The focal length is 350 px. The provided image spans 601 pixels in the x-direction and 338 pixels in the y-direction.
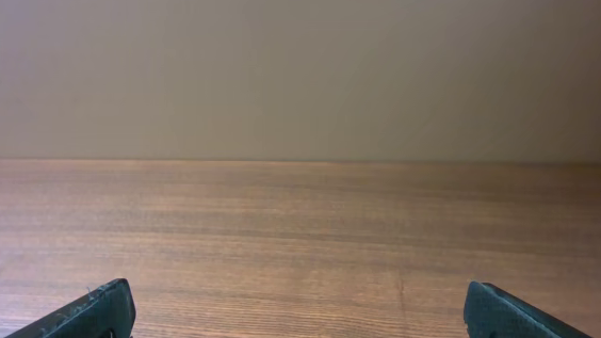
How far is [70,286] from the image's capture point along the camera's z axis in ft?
1.20

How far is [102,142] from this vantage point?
663mm

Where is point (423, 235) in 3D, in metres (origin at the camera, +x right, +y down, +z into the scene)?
(0.153, 0.082, 0.424)

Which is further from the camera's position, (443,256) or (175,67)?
(175,67)

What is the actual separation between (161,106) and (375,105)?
1.229ft

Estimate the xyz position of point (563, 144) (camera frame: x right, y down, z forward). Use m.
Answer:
(0.447, -0.042, 0.574)

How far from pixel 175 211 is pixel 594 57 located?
2.174 feet

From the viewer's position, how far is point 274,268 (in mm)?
382

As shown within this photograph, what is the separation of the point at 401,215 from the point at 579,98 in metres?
0.36

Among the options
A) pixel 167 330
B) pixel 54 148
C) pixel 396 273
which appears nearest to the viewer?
pixel 167 330

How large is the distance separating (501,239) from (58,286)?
0.50 m

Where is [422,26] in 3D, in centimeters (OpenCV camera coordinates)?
(18.4, -21.5, 51.5)

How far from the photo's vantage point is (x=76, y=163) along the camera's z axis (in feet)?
2.16

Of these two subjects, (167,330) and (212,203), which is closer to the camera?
(167,330)

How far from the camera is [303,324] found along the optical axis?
1.024 ft

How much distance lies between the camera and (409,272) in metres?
0.37

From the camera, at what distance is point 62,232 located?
456mm

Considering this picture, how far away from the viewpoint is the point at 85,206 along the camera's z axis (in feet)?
1.69

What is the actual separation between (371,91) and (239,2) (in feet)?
0.81

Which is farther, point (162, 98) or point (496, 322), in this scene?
point (162, 98)

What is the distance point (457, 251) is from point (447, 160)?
0.829ft

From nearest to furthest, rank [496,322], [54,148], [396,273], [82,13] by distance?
[496,322] < [396,273] < [82,13] < [54,148]

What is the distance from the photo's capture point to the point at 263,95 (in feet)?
1.93
